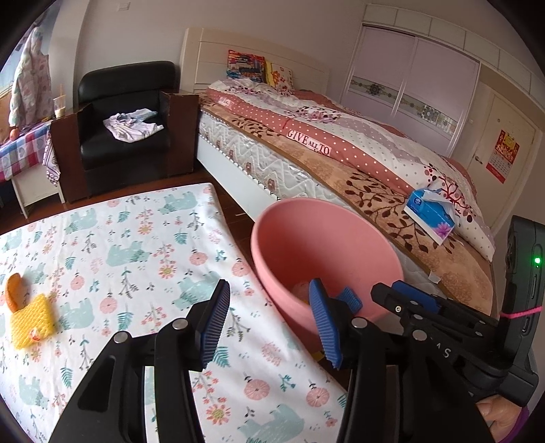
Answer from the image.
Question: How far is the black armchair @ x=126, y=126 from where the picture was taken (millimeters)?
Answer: Around 865 mm.

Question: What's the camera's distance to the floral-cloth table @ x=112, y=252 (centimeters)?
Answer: 22.1 cm.

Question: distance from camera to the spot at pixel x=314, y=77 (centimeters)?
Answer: Looks like 194.9 cm.

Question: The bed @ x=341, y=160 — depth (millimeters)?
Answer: The bed @ x=341, y=160 sits about 584 mm away.

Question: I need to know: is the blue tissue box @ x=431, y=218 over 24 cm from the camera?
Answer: Yep.

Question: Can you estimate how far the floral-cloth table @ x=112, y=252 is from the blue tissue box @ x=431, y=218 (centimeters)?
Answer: They're about 61.6 cm apart.

